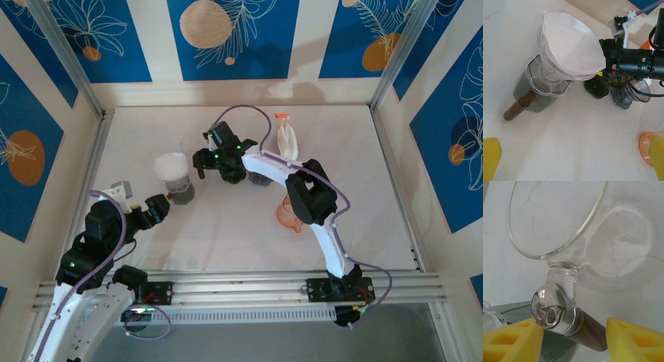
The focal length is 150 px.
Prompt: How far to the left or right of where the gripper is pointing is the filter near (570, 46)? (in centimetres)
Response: 0.5 cm left

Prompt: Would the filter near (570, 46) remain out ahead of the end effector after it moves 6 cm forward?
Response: yes

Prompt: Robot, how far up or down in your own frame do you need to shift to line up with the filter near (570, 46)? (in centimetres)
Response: 3.7 cm up

